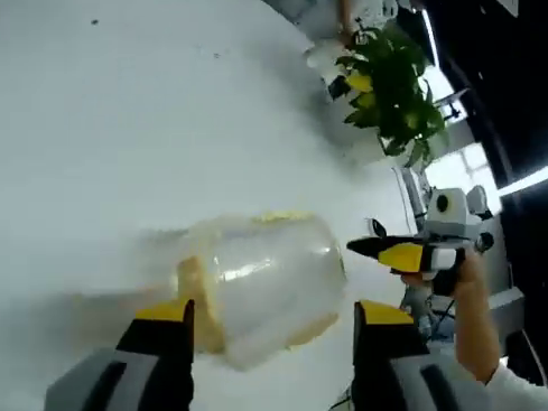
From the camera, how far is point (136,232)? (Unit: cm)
17.1
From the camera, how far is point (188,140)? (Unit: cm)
24.1
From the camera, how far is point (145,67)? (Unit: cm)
21.5
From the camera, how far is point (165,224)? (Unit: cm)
19.4
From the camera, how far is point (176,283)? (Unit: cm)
18.5
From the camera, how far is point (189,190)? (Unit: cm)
22.6
